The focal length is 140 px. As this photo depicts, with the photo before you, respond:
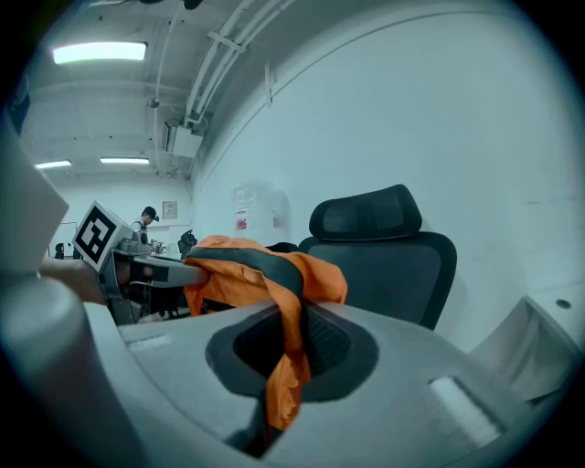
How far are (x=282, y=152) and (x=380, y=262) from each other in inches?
33.83

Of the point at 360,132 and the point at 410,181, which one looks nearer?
the point at 410,181

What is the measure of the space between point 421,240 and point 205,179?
10.343 feet

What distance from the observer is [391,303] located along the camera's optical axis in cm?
33.7

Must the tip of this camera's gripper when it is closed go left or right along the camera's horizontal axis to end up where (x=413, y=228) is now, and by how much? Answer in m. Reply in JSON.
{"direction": "right", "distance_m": 0.318}

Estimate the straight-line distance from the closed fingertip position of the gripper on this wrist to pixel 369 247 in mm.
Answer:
390

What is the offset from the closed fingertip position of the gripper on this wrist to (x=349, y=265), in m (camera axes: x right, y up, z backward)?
(0.196, -0.072, -0.345)

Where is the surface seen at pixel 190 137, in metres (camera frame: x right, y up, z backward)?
(-1.974, 1.743, -1.958)

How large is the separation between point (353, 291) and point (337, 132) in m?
0.71

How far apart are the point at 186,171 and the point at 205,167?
2.13m

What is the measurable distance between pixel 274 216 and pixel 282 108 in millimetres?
829

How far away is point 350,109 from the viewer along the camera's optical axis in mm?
522

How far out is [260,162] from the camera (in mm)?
1046

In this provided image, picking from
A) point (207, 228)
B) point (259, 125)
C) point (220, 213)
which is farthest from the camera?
point (207, 228)

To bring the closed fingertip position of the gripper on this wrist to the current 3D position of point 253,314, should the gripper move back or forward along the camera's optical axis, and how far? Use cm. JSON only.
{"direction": "back", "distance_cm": 3.5}

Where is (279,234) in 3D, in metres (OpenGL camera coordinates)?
(-0.097, -0.031, -0.854)

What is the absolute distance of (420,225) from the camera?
281mm

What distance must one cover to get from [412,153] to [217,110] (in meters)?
3.27

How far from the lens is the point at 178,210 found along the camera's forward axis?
3711mm

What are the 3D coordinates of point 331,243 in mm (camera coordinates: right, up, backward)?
(138, -53, -512)

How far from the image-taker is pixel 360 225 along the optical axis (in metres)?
0.44

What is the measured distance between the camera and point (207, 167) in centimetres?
229.0

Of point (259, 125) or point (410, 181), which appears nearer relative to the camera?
point (410, 181)

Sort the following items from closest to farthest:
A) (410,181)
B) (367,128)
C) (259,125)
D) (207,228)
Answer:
1. (410,181)
2. (367,128)
3. (259,125)
4. (207,228)

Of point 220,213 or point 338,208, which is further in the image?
point 220,213

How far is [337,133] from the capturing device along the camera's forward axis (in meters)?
0.59

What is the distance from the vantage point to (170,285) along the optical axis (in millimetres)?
133
